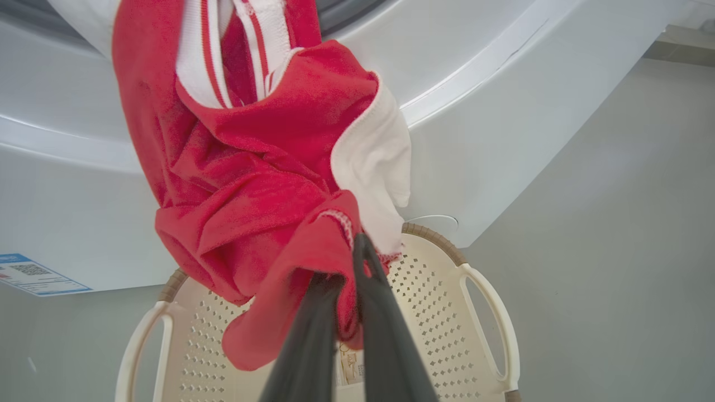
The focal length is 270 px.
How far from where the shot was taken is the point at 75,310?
0.331 meters

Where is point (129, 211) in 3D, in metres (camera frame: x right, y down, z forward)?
(-0.199, -0.002, 0.232)

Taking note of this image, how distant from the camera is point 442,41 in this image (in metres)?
0.172

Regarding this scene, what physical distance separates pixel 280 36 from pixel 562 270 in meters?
0.544

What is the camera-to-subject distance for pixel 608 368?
38.0cm

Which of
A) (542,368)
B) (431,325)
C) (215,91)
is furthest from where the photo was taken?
(542,368)

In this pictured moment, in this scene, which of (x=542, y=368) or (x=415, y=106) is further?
(x=542, y=368)

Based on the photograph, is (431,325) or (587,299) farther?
(587,299)

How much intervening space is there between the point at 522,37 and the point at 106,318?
0.518 m

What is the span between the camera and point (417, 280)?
11.67 inches

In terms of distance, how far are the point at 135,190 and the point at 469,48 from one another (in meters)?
0.268

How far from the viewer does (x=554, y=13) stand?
16.1 centimetres

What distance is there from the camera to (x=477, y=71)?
184 mm

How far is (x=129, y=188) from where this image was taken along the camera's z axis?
21.1 cm

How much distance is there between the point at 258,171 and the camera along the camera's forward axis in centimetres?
12.9

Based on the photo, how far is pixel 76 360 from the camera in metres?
0.302

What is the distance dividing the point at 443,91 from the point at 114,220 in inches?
11.71

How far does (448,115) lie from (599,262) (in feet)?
1.571

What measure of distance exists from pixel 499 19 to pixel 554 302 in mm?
435

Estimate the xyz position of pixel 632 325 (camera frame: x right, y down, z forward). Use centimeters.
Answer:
(44.2, 18.1, 42.1)

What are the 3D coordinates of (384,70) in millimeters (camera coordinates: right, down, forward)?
(17, -98, 184)

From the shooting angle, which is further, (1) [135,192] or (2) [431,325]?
(2) [431,325]

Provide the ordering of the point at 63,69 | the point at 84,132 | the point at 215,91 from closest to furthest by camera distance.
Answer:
1. the point at 215,91
2. the point at 63,69
3. the point at 84,132
